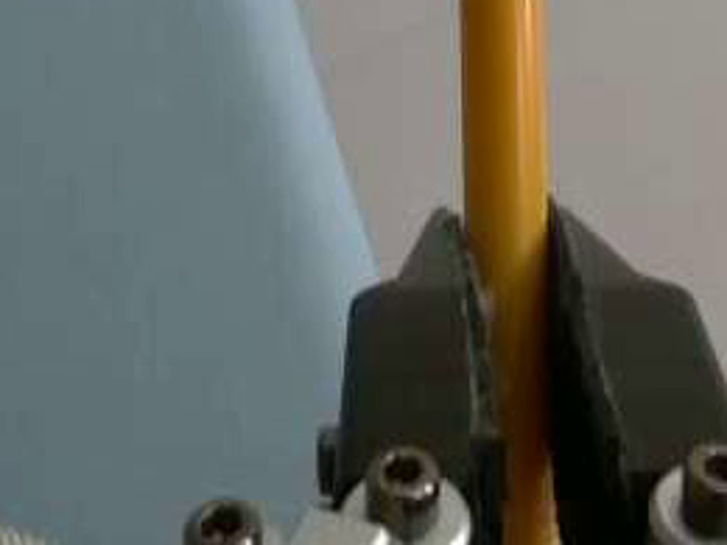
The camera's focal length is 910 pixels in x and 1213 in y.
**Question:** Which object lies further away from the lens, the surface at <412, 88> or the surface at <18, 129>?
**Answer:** the surface at <412, 88>

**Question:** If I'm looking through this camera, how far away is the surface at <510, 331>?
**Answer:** around 12.3 cm

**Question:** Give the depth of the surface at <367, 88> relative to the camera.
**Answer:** around 71.9 cm

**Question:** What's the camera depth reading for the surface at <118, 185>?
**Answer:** around 56.2 cm

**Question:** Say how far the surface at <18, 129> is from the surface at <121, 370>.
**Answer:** around 12.6 cm

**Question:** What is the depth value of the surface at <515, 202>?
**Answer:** around 12.3 cm

